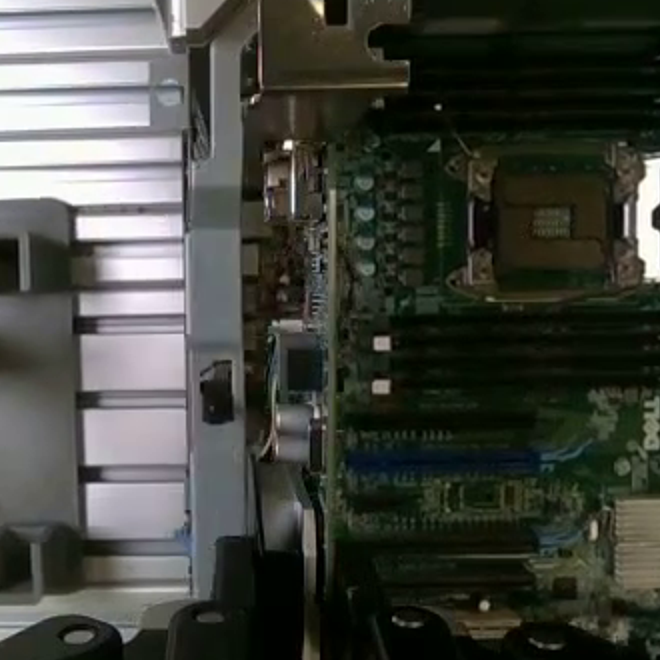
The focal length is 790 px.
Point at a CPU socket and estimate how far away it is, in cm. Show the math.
Pixel: (549, 205)
Opposite edges: (471, 222), (635, 219)
Span in the image = √((635 − 471)² + (222 − 219)²) = 164 px
True span ≈ 7.7 cm
Depth = focal length × true span ÷ span in the image = 790 × 7.7 ÷ 164 = 37.1 cm
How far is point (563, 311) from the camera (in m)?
0.382
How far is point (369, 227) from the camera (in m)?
0.385
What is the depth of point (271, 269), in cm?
37.6
